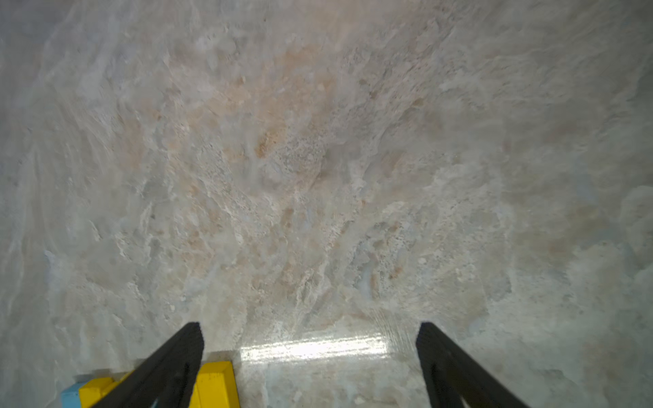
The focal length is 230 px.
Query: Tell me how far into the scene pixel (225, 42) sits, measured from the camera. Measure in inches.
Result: 8.0
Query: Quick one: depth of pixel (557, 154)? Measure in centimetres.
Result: 15.4
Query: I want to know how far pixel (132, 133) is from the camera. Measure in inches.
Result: 9.0
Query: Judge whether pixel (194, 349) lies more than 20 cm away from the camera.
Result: no
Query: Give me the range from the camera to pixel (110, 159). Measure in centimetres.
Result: 23.5
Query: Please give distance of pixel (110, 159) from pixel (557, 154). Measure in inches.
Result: 15.1
